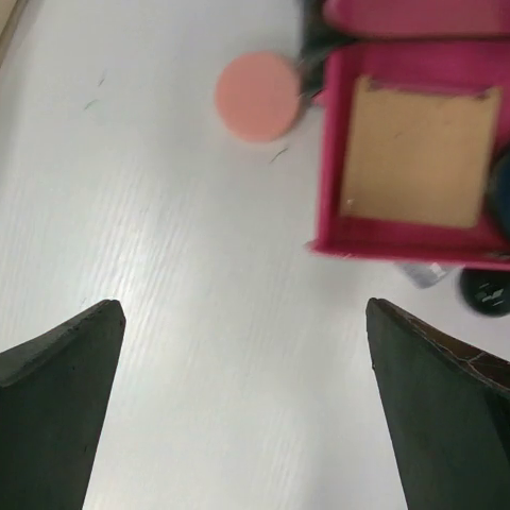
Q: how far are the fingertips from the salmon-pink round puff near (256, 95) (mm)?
183 millimeters.

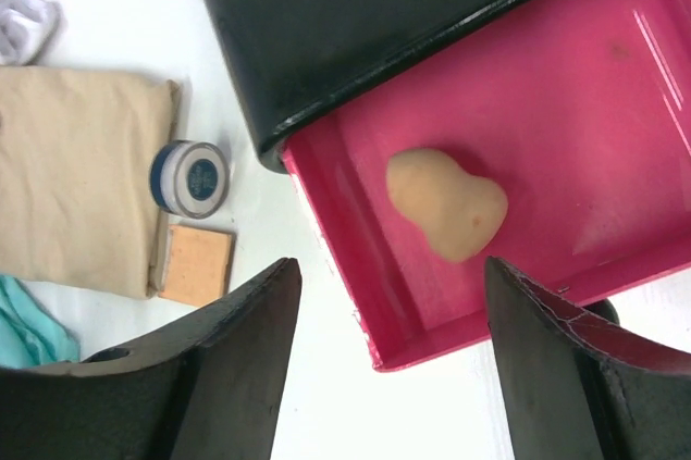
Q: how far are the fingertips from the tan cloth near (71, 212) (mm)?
427 millimeters.

